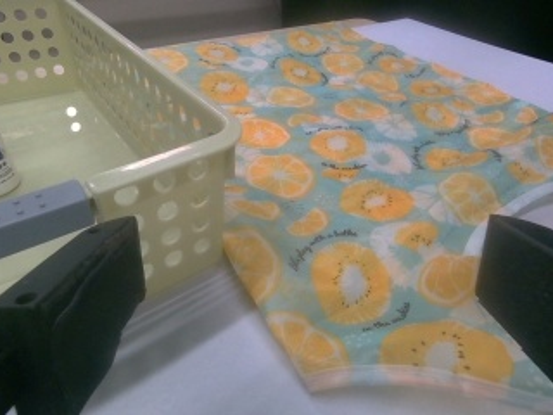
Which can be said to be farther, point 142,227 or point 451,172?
point 451,172

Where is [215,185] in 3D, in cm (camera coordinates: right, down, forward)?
(-2.7, -0.9, 16.3)

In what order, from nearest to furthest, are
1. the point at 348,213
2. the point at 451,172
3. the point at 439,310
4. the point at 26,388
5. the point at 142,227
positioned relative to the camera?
the point at 26,388 → the point at 142,227 → the point at 439,310 → the point at 348,213 → the point at 451,172

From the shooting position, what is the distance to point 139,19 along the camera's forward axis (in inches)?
55.89

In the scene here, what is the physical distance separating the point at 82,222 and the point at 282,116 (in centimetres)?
24.4

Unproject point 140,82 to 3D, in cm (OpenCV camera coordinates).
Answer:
(-8.2, -7.6, 22.6)

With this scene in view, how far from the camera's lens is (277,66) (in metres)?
0.41

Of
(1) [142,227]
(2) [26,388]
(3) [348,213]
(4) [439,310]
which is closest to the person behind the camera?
(2) [26,388]

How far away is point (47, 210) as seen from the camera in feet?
0.37

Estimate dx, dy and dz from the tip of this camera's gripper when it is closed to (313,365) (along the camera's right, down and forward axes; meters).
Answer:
(0.008, 0.062, 0.051)

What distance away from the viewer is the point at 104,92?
0.29 metres

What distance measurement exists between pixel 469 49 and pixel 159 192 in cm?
54.6

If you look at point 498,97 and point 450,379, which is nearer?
point 450,379

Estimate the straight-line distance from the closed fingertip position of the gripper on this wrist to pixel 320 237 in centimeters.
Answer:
10.0

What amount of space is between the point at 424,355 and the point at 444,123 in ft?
0.81

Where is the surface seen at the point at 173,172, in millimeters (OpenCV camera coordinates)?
(-39, -13, 142)

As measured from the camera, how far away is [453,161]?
0.30m

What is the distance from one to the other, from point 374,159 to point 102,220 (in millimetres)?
214

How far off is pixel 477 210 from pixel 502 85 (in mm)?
280

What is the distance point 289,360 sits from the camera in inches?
6.77

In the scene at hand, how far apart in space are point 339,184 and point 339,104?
13.4 cm

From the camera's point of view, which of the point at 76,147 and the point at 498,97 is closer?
the point at 76,147

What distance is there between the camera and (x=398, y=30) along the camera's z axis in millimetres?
567

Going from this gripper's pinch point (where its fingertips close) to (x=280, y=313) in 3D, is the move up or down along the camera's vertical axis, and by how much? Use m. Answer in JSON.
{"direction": "down", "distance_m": 0.042}

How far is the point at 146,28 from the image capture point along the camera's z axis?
145.2cm

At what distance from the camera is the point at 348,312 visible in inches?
7.11

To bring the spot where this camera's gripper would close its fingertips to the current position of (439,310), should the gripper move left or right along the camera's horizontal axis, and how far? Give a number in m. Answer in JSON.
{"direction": "right", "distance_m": 0.072}
